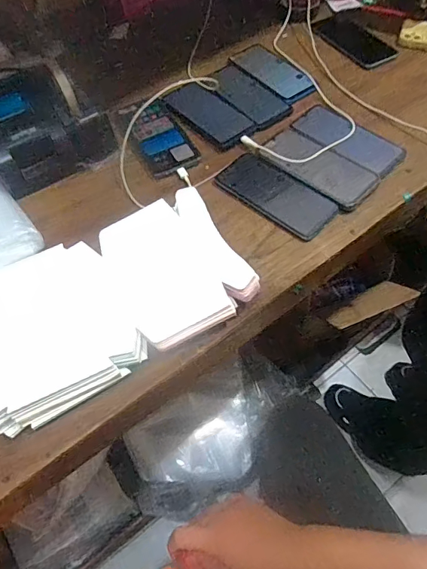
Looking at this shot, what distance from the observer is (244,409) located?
863mm

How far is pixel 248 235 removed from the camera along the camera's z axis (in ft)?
1.830

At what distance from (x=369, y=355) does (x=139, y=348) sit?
3.135 feet

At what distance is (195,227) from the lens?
1.702 feet

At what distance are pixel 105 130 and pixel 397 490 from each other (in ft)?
3.334

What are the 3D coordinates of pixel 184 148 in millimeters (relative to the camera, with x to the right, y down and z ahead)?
(-43, -203, 631)

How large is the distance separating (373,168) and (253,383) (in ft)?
1.652

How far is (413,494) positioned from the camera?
101.7cm

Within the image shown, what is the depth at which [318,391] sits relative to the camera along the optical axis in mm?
1188

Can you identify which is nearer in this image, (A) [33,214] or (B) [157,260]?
(B) [157,260]

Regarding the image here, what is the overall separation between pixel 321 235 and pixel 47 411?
1.253 feet

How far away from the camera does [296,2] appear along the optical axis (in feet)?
2.643

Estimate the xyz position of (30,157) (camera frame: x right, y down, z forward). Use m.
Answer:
(-0.247, -0.171, 0.564)

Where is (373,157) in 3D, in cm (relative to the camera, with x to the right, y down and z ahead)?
(22.3, -17.7, 59.6)

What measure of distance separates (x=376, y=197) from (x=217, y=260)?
24.5 cm

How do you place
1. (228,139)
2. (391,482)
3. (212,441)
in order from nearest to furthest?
(228,139), (212,441), (391,482)

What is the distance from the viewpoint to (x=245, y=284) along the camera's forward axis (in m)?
0.470

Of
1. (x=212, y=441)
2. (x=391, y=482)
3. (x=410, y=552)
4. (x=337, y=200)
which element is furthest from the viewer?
(x=391, y=482)

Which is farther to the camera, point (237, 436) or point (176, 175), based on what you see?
point (237, 436)

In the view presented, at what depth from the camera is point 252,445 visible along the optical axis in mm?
853

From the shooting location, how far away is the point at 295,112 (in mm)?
657

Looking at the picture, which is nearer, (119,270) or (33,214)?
(119,270)

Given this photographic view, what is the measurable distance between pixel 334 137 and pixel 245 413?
0.547 metres
